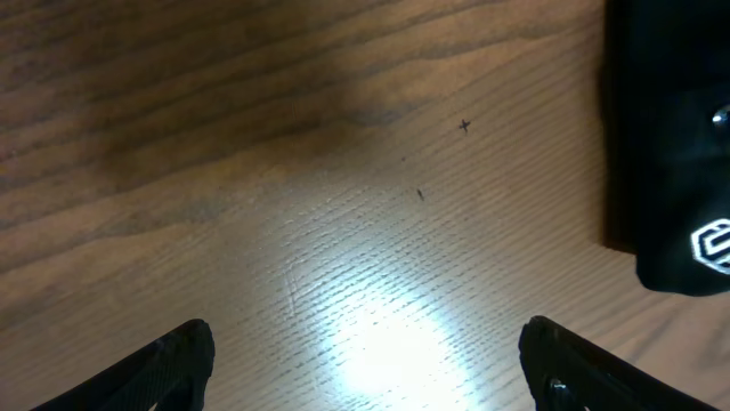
- Out of reach or not: with a 3 inches straight-line reach from the fingertips, is the black garment @ (667,34) out of reach?
- yes
- Does the claw lie to the left of the small white logo @ (711,238) here?
- yes
- To put the small white logo @ (711,238) at the black garment @ (667,34), which way in the frame must it move? Answer with up or down.
- up
